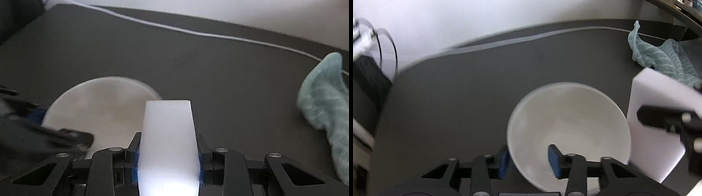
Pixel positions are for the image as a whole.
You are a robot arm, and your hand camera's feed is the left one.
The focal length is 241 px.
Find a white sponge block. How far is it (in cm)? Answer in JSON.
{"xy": [168, 140], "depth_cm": 11.4}
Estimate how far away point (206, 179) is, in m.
0.099
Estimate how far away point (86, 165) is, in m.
0.089
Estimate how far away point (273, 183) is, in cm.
7.5
